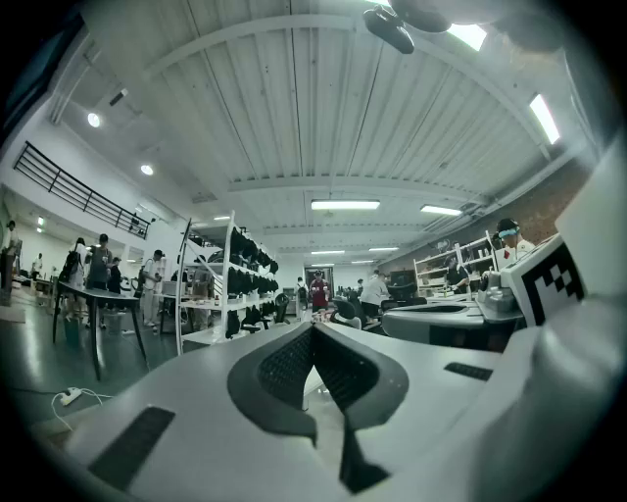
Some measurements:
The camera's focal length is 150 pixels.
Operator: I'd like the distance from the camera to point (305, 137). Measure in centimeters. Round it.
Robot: 156 centimeters.
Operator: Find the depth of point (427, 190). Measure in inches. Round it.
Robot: 89 inches.
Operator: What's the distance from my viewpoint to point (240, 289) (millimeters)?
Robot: 1439 millimeters.
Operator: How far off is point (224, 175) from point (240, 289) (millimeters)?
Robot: 1839 millimeters.
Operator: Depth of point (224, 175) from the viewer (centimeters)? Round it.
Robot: 202 centimeters.
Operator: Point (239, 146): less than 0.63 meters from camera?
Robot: No.
